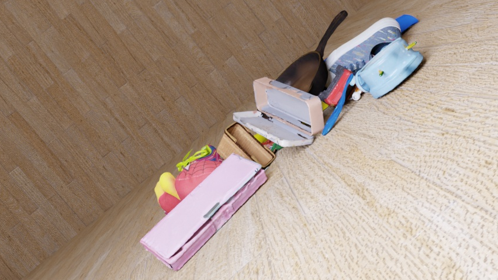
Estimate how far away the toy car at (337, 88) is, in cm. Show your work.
Edge pixels: (347, 68), (325, 103)
Real span ≈ 8.6 cm
Span in pixels = √((347 − 325)² + (103 − 68)²) = 41 px
Focal length ≈ 540 px
Distance = focal length × real span ÷ span in pixels = 540 × 8.6 ÷ 41 = 113.3 cm
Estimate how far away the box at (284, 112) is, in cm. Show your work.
Edge pixels: (235, 112), (310, 144)
Real span ≈ 16.4 cm
Span in pixels = √((310 − 235)² + (144 − 112)²) = 82 px
Distance = focal length × real span ÷ span in pixels = 540 × 16.4 ÷ 82 = 108.0 cm
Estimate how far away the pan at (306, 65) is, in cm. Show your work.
Edge pixels: (341, 10), (313, 134)
Real span ≈ 29.9 cm
Span in pixels = √((341 − 313)² + (134 − 10)²) = 127 px
Distance = focal length × real span ÷ span in pixels = 540 × 29.9 ÷ 127 = 127.1 cm
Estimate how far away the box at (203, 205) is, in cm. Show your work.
Edge pixels: (253, 161), (157, 257)
Real span ≈ 24.0 cm
Span in pixels = √((253 − 157)² + (257 − 161)²) = 136 px
Distance = focal length × real span ÷ span in pixels = 540 × 24.0 ÷ 136 = 95.3 cm
